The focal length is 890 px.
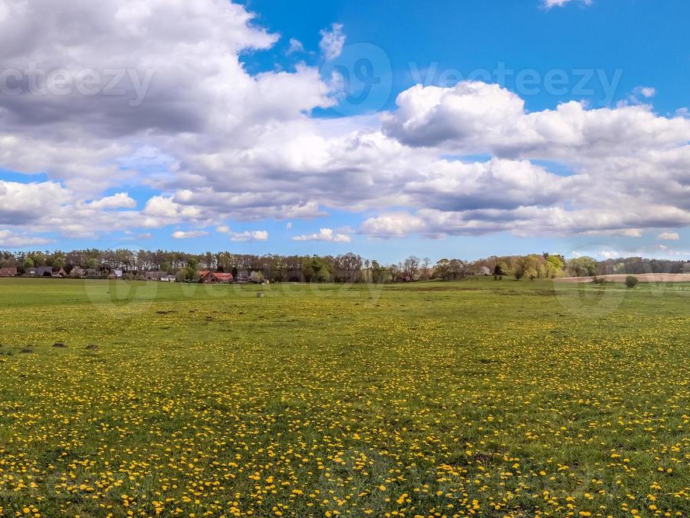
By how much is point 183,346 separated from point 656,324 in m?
31.9

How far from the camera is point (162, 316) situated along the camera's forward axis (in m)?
64.1

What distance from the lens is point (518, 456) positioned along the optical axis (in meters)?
20.0

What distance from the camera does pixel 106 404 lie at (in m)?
26.3

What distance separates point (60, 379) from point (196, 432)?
11013mm

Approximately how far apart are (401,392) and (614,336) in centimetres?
2404

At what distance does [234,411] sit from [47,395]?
664cm

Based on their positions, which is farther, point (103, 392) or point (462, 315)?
point (462, 315)

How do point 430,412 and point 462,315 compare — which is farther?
point 462,315

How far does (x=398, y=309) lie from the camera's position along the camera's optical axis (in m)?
76.6

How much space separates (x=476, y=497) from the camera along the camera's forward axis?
16.4 metres

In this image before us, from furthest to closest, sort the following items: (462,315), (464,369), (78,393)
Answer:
(462,315), (464,369), (78,393)

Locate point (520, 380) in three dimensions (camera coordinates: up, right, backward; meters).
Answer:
(-4.31, 6.19, -31.65)

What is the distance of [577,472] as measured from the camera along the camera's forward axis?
59.9ft

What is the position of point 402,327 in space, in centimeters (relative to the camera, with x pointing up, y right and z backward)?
(-430, 362, -5629)

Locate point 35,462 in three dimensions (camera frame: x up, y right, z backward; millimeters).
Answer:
(-4303, -6560, -18821)

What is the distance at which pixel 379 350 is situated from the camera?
41643mm

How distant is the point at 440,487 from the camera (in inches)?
674

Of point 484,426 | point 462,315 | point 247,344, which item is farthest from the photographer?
point 462,315

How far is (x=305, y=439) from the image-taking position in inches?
846

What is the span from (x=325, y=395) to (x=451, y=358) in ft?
38.5

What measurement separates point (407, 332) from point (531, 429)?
29154 millimetres

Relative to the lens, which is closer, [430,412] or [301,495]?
[301,495]
